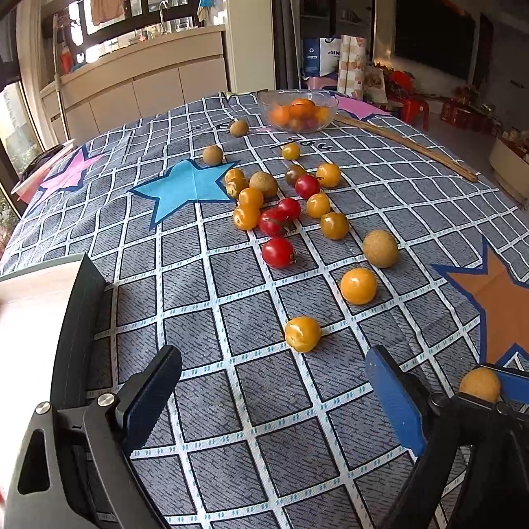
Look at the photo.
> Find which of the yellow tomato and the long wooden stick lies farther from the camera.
the long wooden stick
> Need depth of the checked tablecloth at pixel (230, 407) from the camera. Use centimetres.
12.3 centimeters
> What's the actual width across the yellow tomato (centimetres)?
2.0 centimeters
